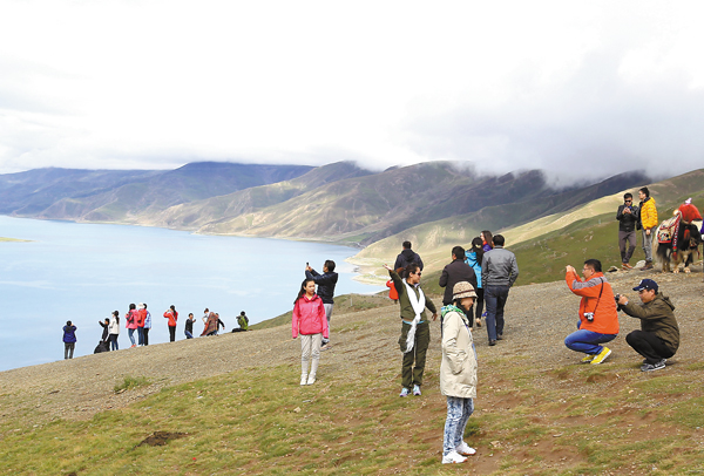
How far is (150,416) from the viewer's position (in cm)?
1502

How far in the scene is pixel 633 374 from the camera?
10.9 metres

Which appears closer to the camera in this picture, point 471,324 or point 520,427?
point 520,427

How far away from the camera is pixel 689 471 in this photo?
647cm

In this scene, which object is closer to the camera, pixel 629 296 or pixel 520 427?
pixel 520 427

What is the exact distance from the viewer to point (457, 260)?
1476 cm

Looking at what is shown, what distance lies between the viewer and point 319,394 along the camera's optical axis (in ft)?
47.7

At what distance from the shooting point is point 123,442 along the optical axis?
12.9 metres

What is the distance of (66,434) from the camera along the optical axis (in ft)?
48.0

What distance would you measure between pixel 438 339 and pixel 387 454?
36.3 feet

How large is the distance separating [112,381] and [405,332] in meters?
15.8

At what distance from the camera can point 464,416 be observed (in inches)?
334

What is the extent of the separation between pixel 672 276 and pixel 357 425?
718 inches

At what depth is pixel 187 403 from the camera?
15.8 metres

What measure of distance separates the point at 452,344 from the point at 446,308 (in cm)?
68

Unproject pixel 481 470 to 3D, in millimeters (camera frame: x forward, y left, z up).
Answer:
(8039, -2059, -3699)

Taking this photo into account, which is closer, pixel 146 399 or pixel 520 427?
pixel 520 427

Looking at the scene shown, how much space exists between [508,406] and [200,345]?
948 inches

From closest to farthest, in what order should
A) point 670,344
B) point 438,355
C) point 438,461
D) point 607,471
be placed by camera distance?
point 607,471 < point 438,461 < point 670,344 < point 438,355

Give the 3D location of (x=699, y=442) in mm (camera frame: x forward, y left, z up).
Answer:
(7273, -4999, -2942)

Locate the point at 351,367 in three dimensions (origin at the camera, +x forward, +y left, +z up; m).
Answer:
(17.61, 0.02, -4.51)

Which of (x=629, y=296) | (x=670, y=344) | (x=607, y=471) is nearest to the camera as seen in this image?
(x=607, y=471)

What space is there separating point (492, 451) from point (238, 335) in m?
27.1
